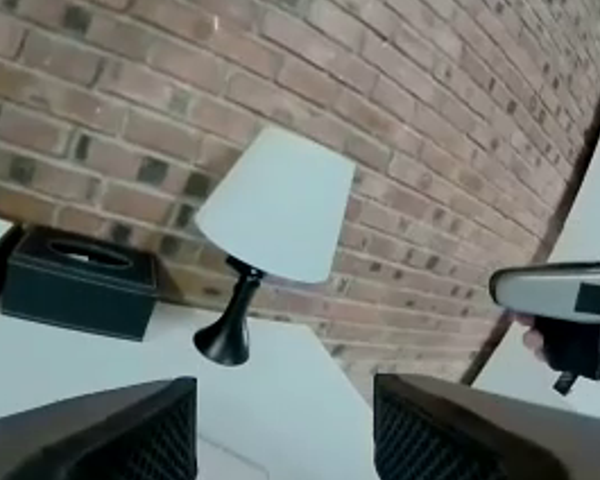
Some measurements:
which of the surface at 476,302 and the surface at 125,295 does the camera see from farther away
The surface at 476,302.
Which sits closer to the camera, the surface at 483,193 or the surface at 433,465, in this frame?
The surface at 433,465.
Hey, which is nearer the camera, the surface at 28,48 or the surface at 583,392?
The surface at 28,48.
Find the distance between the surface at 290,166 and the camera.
16.5 inches.
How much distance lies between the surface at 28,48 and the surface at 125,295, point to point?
14.8 inches.
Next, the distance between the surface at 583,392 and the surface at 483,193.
28.8 inches.
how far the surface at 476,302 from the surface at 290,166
37.0 inches.
